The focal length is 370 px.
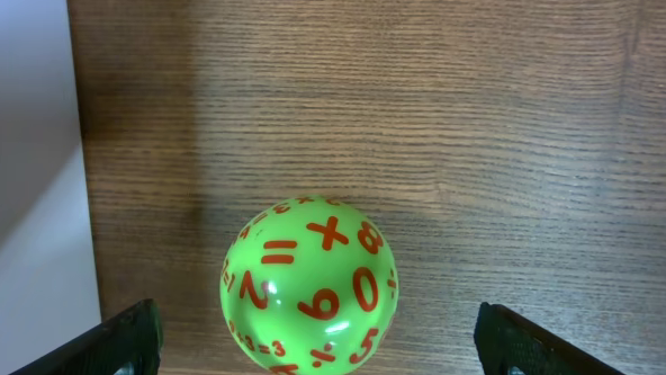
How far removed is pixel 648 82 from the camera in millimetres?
160

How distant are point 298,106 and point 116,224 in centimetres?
10.4

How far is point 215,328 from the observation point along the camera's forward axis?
0.587ft

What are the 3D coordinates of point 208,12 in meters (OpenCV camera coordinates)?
(-0.055, -0.077, 0.159)

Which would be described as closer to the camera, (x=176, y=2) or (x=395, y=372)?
(x=176, y=2)

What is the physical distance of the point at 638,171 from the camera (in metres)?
0.165

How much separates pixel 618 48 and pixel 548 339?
5.87 inches

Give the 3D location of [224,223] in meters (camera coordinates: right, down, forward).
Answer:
(-0.051, 0.017, 0.172)

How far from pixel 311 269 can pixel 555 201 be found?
0.413 feet

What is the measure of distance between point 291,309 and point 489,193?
0.360 feet

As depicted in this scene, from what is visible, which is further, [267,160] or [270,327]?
[267,160]

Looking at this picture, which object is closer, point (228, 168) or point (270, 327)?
point (270, 327)

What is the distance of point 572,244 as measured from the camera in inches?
6.69

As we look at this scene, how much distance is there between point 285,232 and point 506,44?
0.417 ft

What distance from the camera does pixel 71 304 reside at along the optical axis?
15.7 centimetres

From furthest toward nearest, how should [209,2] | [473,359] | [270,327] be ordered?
[473,359], [209,2], [270,327]

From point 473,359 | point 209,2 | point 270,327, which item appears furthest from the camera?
point 473,359

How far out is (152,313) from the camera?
0.090 meters

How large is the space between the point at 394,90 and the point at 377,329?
0.102m

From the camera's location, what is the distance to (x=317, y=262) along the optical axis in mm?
106

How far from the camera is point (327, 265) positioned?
106 millimetres

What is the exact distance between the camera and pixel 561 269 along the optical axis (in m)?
0.172

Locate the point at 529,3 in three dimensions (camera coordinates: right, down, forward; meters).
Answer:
(0.084, -0.079, 0.156)
